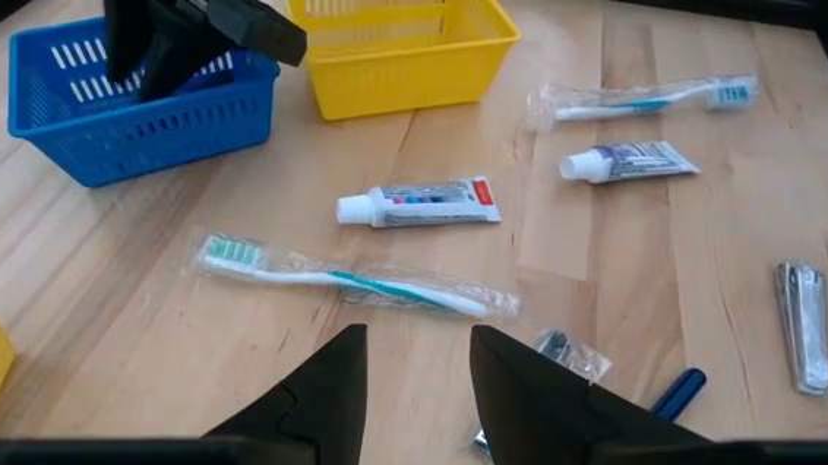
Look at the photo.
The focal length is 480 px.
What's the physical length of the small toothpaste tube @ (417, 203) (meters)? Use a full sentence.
The maximum extent of the small toothpaste tube @ (417, 203) is roughly 0.101m.
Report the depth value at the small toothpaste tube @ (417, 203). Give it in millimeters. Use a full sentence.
The distance from the camera to the small toothpaste tube @ (417, 203) is 282mm.
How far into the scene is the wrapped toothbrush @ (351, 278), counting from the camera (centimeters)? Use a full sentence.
The wrapped toothbrush @ (351, 278) lies at roughly 26.2cm from the camera.
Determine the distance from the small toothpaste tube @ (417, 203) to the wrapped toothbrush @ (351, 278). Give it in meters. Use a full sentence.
A straight line from the small toothpaste tube @ (417, 203) to the wrapped toothbrush @ (351, 278) would be 0.061m long.
